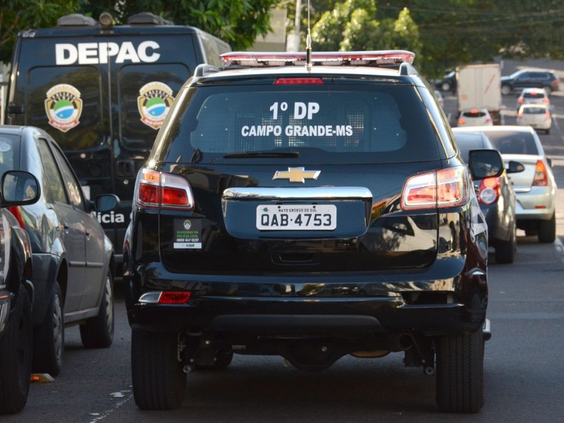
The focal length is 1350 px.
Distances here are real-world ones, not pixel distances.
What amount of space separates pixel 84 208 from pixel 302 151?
362 cm

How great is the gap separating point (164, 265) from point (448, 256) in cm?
137

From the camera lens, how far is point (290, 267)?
641 centimetres

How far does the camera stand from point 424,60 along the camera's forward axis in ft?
209

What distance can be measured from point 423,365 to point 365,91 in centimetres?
143

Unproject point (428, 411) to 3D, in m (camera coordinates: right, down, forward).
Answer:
(0.77, 1.05, 7.09)

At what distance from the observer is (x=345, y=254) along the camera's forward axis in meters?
6.39

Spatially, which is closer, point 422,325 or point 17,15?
point 422,325

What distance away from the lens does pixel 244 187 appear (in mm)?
6480

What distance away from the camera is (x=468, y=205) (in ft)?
21.7

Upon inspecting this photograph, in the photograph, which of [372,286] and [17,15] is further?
[17,15]

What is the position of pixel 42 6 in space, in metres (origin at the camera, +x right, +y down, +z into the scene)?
(-2.88, -2.47, 16.31)

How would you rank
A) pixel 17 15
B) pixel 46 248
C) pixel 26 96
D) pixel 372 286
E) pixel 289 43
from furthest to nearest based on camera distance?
pixel 289 43
pixel 17 15
pixel 26 96
pixel 46 248
pixel 372 286

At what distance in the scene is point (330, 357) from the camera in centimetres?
686

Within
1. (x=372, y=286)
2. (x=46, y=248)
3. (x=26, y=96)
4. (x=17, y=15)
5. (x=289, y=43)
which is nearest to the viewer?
(x=372, y=286)

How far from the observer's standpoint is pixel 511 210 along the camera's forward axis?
15.9 m

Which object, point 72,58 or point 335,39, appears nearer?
point 72,58

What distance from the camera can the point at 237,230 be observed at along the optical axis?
646cm

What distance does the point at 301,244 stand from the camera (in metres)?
6.41

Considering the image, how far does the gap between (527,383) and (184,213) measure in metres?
2.68

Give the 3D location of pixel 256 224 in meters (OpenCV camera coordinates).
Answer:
(-0.12, 0.06, 6.46)

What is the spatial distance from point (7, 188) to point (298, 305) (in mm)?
1813

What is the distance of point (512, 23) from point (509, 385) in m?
58.6
